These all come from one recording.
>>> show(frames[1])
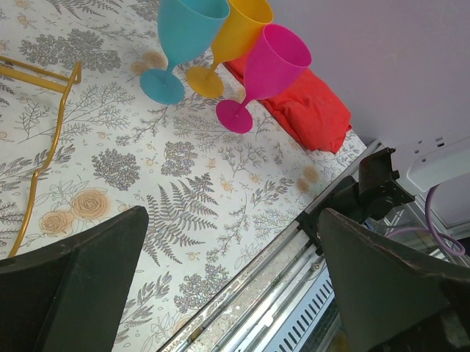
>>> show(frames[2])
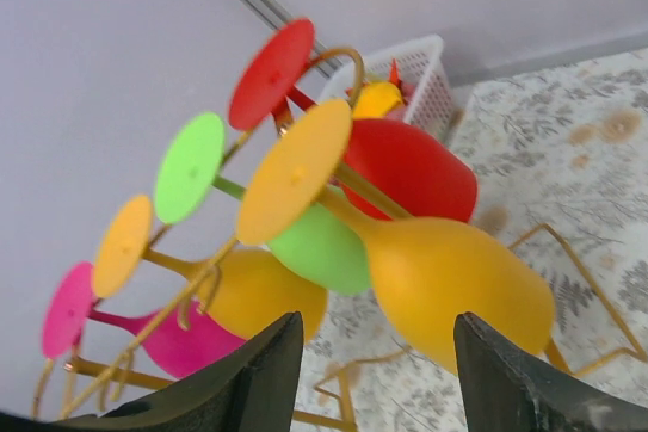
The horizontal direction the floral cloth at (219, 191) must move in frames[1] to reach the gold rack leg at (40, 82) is left.
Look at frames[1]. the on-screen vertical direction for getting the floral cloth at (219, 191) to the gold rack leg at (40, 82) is up
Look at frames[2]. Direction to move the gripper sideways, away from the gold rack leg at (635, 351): left.
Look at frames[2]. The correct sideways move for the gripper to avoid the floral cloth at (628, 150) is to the left.
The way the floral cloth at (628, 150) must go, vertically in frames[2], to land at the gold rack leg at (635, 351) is down.
